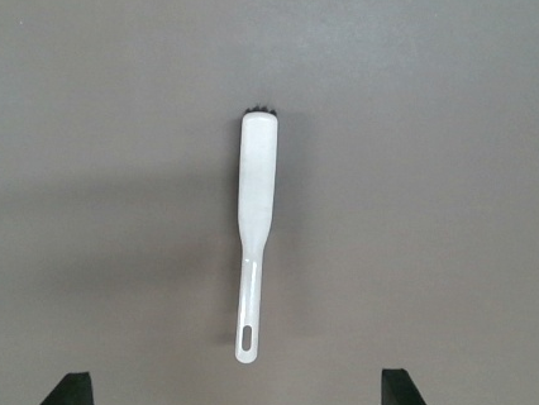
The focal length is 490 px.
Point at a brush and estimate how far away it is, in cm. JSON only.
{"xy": [257, 186], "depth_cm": 54.3}
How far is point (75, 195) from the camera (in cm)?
58.6
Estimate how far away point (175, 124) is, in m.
0.569
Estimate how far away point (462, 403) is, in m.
0.655
